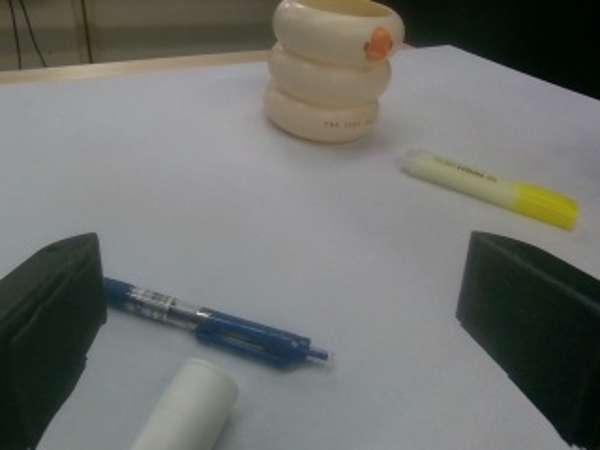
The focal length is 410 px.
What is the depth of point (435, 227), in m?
0.269
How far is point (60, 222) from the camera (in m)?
0.237
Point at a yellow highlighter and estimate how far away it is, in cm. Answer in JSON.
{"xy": [533, 201], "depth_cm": 28.5}
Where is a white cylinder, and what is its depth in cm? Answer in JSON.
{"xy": [199, 398], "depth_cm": 14.0}
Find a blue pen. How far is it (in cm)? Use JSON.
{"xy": [257, 342], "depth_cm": 17.7}
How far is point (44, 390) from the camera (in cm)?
6.7
